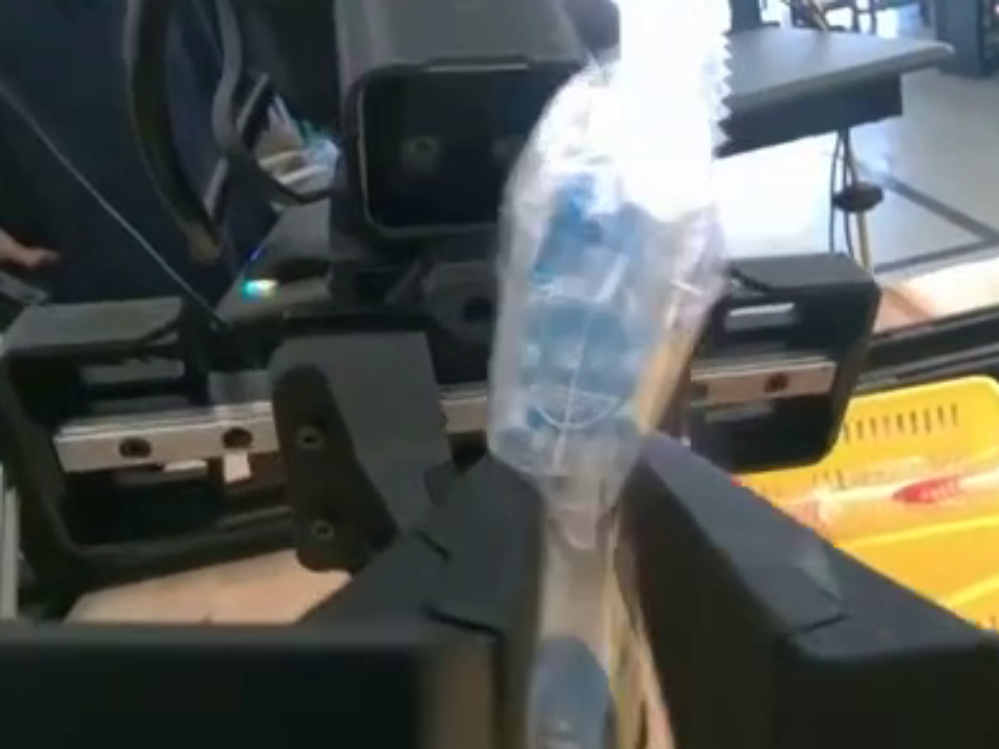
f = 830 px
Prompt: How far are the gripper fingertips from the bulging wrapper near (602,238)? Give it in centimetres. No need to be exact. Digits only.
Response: 3

